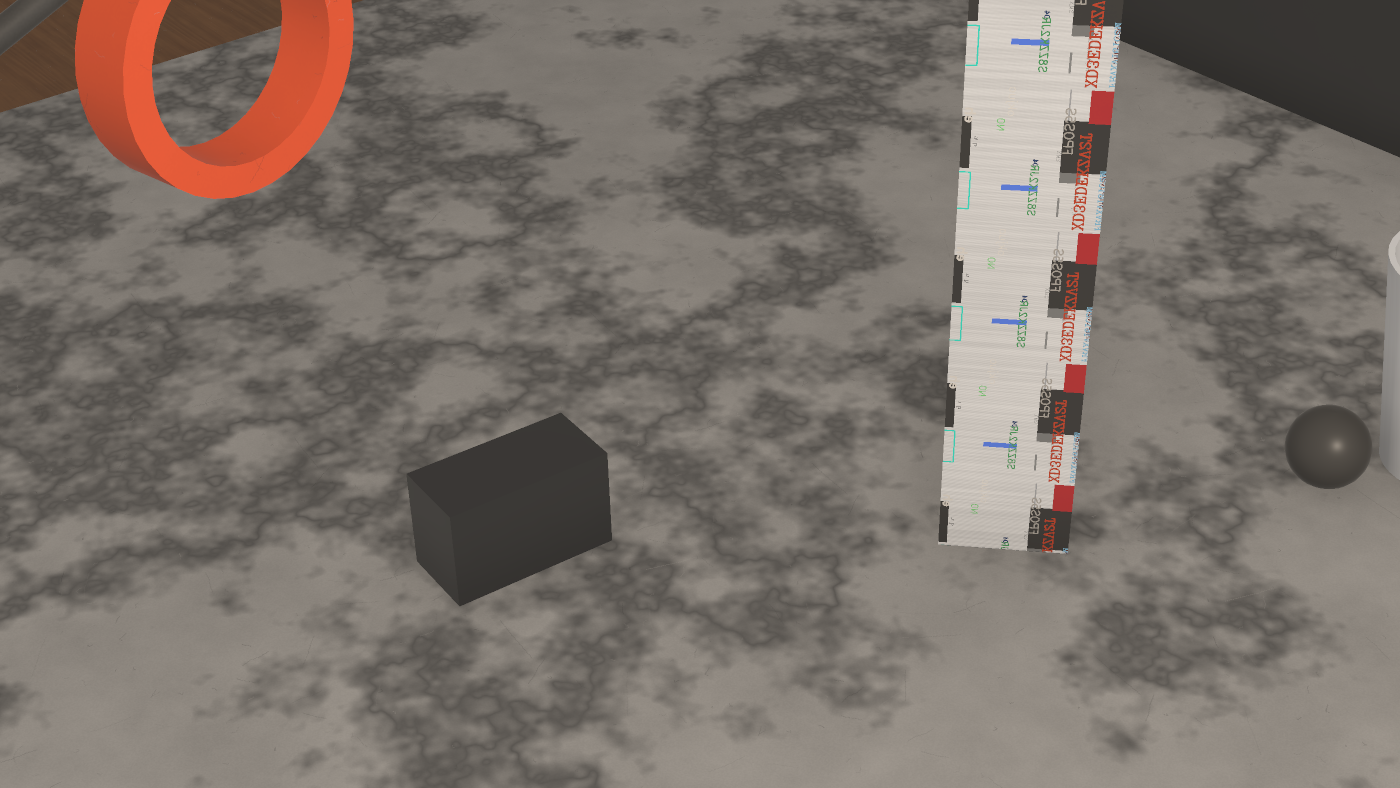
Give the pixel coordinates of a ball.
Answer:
[1328,446]

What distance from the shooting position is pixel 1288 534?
0.96m

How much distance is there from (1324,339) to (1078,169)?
1.035 ft

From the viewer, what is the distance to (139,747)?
85.8 cm

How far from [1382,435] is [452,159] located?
581mm

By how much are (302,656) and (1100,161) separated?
398 millimetres

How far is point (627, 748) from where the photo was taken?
0.85 meters

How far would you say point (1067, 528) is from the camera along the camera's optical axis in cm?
94.2

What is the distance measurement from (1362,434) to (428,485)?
43.0 cm

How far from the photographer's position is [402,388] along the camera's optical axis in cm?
107.4

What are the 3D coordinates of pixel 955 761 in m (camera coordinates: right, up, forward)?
(0.103, -0.148, 0.842)

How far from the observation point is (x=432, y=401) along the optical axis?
3.490ft

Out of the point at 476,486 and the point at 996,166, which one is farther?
the point at 476,486

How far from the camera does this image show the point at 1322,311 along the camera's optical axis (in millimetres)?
1118

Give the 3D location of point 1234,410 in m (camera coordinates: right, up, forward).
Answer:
(0.268, -0.008, 1.043)

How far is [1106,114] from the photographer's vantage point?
826mm

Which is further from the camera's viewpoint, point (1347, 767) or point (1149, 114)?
point (1149, 114)

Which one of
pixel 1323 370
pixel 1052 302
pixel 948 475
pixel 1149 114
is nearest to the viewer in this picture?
pixel 1052 302
